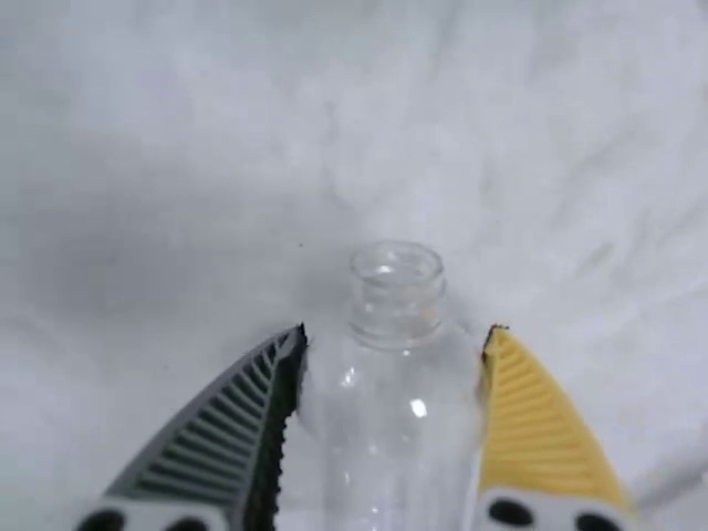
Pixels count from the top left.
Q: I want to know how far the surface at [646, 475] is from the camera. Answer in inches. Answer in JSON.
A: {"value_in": 6}
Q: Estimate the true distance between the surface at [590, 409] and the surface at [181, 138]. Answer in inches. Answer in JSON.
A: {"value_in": 5}
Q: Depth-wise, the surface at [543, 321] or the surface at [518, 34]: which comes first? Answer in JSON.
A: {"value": "surface at [518, 34]"}
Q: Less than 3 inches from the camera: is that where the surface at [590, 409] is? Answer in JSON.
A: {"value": false}
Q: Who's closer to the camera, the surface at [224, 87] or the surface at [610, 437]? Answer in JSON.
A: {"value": "surface at [224, 87]"}
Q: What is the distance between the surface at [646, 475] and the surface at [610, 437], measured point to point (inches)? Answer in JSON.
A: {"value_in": 1}
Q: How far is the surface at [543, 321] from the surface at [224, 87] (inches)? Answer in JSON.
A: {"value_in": 4}
